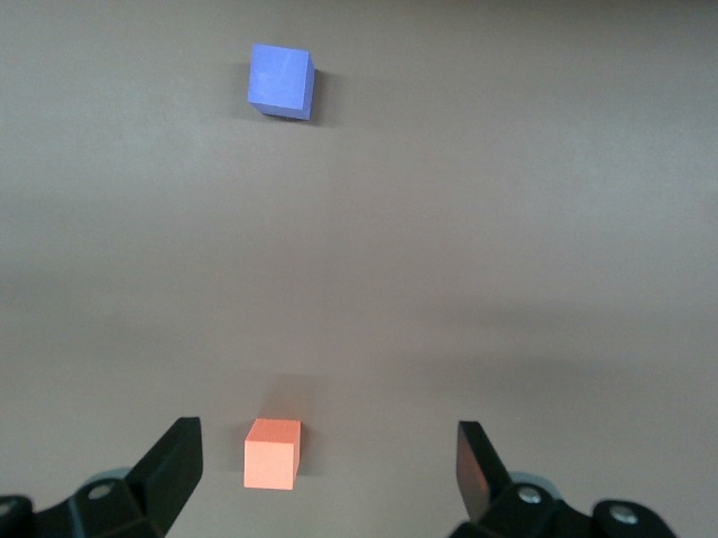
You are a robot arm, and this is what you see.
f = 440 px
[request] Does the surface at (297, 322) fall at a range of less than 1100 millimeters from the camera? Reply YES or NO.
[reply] YES
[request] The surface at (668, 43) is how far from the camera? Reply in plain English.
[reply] The camera is 505 millimeters from the surface at (668, 43).
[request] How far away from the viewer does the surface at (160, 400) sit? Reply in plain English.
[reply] Estimated at 572 millimeters.
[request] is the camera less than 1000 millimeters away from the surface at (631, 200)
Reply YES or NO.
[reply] YES
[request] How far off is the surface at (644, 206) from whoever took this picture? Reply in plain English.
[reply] 535 millimeters from the camera.
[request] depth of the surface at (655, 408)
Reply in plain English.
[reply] 577 millimeters, roughly.
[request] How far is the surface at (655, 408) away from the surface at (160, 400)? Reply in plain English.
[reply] About 661 millimeters.
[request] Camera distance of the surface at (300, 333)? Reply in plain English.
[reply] The surface at (300, 333) sits about 558 millimeters away.
